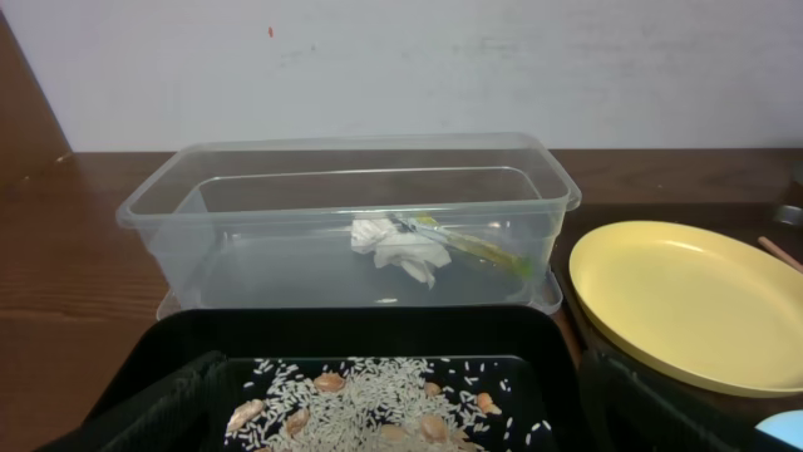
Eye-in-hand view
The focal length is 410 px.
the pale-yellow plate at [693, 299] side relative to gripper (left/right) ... Right.
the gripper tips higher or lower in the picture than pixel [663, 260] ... Lower.
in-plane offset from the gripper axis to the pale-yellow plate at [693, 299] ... 23.4 cm right / 12.4 cm down.
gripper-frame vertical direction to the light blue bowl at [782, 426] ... Down.
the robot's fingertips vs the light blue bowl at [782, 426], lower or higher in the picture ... Higher.
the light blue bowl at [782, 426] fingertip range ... 21.3 cm.
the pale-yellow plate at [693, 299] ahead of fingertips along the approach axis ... 19.8 cm.
